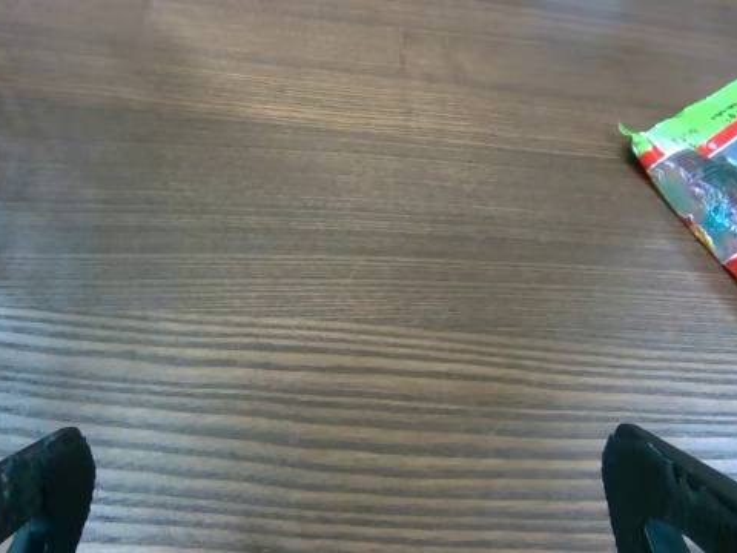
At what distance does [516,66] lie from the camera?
34.2 cm

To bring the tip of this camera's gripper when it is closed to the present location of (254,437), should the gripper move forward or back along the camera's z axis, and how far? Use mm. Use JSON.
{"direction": "forward", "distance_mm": 95}

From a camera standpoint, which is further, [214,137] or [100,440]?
[214,137]

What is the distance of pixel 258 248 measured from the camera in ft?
0.761

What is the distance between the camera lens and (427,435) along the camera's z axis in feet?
0.668

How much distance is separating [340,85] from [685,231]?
0.718 feet

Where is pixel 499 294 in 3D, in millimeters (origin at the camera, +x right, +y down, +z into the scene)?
(64, 9, 244)

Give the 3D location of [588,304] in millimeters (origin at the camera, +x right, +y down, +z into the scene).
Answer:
(110, 14, 251)

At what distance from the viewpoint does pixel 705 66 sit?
0.386 meters

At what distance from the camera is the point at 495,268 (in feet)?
0.827

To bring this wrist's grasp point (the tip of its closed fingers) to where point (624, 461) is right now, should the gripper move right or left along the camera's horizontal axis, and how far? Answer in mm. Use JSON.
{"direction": "right", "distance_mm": 48}

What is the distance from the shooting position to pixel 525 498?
199mm

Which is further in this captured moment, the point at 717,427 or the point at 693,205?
the point at 693,205

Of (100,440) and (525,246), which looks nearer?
(100,440)

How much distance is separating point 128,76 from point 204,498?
0.227m

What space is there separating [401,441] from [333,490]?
0.033 metres

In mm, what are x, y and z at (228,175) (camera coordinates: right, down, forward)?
(-71, -51, 250)

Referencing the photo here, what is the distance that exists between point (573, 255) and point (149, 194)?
0.217 meters

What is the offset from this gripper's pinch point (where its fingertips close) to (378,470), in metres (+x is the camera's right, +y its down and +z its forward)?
(0.008, 0.041, 0.098)

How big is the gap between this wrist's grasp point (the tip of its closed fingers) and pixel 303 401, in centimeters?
10.9

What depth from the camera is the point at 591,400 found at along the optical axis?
0.739ft

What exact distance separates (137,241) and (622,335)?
23.4 centimetres

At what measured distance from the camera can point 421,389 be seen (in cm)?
21.3

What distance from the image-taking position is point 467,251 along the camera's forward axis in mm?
254

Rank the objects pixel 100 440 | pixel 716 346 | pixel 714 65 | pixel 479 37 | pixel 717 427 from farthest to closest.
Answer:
pixel 714 65 > pixel 479 37 > pixel 716 346 > pixel 717 427 > pixel 100 440

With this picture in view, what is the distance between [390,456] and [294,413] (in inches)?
1.64

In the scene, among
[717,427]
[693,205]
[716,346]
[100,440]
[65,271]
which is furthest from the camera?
[693,205]
